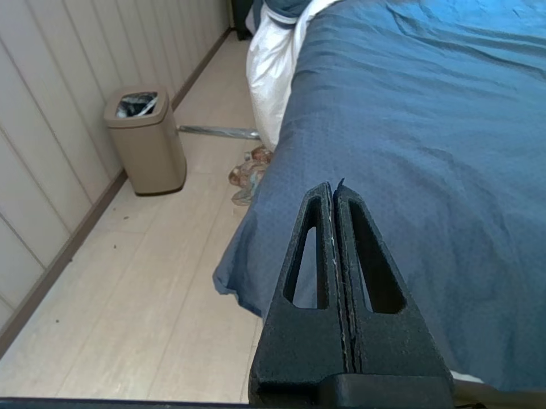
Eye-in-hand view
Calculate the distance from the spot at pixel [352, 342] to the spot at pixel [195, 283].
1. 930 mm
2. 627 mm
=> 1
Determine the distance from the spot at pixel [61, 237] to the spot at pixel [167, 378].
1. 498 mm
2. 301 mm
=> 1
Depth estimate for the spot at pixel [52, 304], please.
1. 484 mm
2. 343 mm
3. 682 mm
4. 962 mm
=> 4
